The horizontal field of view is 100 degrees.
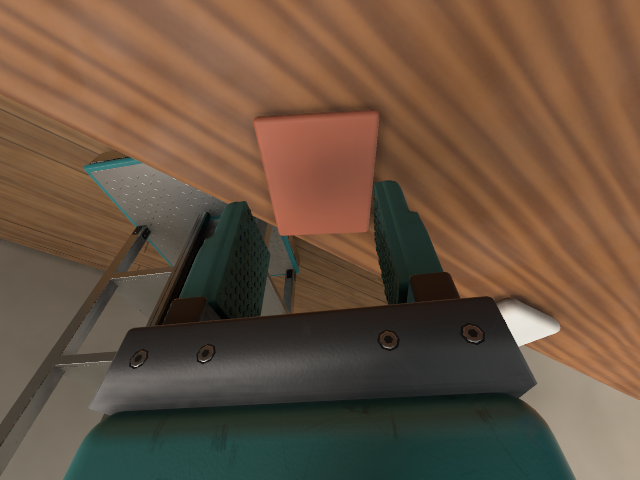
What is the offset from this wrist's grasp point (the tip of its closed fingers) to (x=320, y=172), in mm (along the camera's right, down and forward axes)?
(2, -32, 30)

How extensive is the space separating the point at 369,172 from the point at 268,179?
0.061m

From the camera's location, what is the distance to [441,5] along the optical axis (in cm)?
11.1

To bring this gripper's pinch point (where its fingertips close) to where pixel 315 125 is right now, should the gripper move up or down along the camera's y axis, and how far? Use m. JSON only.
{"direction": "up", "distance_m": 0.051}

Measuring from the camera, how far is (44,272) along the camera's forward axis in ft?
4.250

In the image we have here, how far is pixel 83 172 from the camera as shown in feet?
3.349

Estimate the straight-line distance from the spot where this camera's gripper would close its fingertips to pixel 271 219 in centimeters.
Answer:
7.3

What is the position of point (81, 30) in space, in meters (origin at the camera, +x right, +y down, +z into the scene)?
(-0.103, -0.091, 0.117)

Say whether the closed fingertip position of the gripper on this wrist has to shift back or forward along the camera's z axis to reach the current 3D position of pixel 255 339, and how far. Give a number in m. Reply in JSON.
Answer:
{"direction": "back", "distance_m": 0.066}

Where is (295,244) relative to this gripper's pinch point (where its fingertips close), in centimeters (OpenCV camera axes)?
(-11.6, 3.0, 117.6)

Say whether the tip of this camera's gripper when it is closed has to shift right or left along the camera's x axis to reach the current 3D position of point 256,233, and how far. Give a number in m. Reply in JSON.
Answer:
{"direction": "left", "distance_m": 0.028}

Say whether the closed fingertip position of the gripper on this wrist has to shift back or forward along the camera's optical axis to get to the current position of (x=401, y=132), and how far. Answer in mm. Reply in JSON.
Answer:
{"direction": "forward", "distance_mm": 18}

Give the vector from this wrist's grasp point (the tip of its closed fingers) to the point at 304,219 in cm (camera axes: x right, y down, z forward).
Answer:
(-0.9, -0.6, 5.6)

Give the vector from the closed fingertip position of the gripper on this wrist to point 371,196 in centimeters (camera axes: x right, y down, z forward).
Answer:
(3.6, -2.0, 4.5)

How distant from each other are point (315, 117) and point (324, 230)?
80mm

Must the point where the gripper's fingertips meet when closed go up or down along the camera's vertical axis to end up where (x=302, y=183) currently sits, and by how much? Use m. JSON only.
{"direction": "up", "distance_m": 0.026}

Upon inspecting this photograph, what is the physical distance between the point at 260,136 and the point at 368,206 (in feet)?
0.262

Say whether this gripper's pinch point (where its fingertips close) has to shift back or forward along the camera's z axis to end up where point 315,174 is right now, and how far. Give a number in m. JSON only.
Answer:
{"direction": "forward", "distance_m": 0.031}

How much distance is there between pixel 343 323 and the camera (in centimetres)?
6.5

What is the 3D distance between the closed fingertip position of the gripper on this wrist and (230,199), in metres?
0.080
